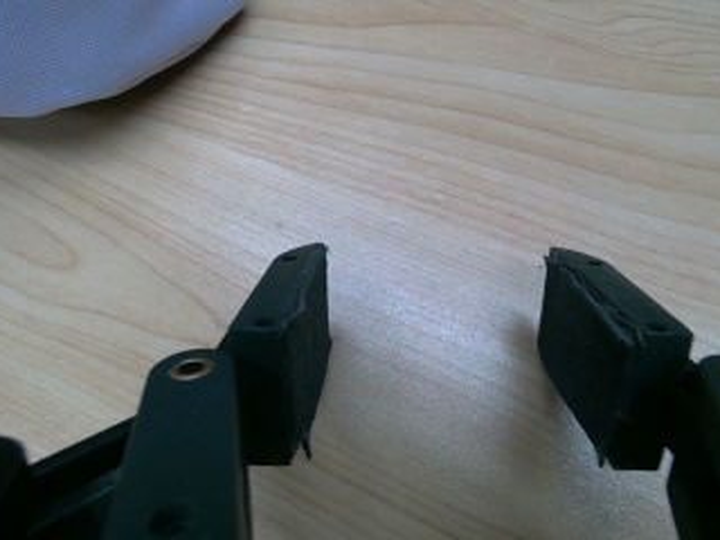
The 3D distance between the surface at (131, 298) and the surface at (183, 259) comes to 1.4cm.
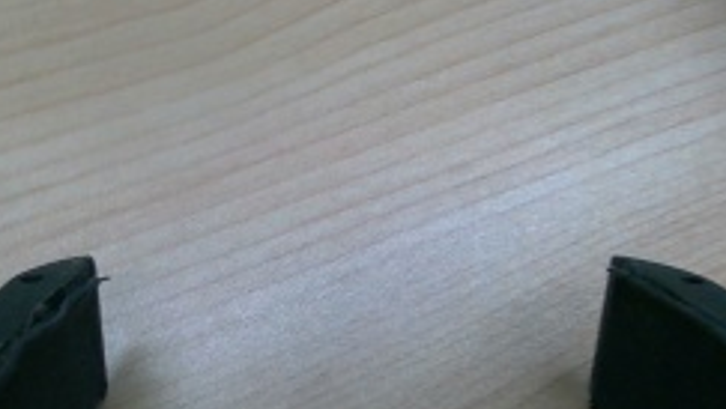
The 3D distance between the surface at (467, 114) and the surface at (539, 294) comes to 4.0cm.
